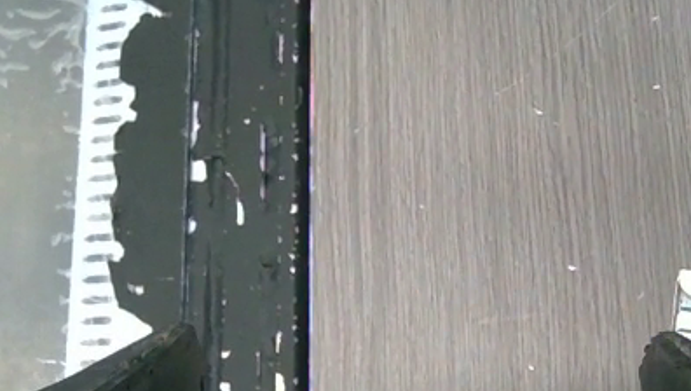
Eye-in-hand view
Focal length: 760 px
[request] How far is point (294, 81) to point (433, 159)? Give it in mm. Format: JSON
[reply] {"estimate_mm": 88}
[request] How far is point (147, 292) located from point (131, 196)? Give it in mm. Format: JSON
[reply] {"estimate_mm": 53}
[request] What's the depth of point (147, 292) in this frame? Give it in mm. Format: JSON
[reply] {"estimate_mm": 399}
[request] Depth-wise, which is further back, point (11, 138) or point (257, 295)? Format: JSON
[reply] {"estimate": "point (11, 138)"}
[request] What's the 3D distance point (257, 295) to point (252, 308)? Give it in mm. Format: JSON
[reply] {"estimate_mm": 7}
